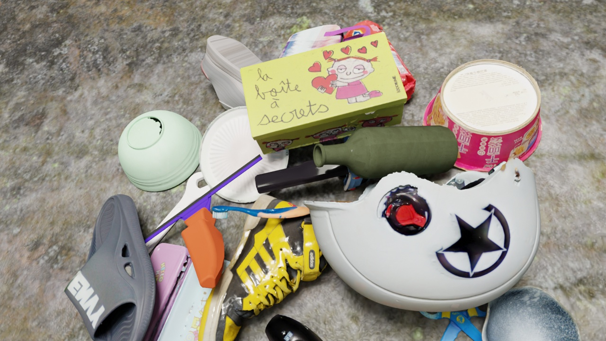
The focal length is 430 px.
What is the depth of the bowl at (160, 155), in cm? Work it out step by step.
Edge pixels: (117, 151), (199, 151)
True size ≈ 14.1 cm
Apparent size = 199 - 117 = 82 px
Depth = focal length * true size / apparent size = 430 * 14.1 / 82 = 73.9 cm
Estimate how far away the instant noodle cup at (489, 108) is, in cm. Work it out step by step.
Edge pixels: (423, 115), (540, 115)
True size ≈ 17.8 cm
Apparent size = 540 - 423 = 117 px
Depth = focal length * true size / apparent size = 430 * 17.8 / 117 = 65.4 cm
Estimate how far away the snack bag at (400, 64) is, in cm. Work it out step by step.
Edge pixels: (344, 33), (411, 97)
True size ≈ 16.0 cm
Apparent size = sqrt((411 - 344)^2 + (97 - 33)^2) = 93 px
Depth = focal length * true size / apparent size = 430 * 16.0 / 93 = 74.0 cm
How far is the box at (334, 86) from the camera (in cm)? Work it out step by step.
Edge pixels: (247, 113), (400, 76)
True size ≈ 23.2 cm
Apparent size = sqrt((400 - 247)^2 + (113 - 76)^2) = 157 px
Depth = focal length * true size / apparent size = 430 * 23.2 / 157 = 63.5 cm
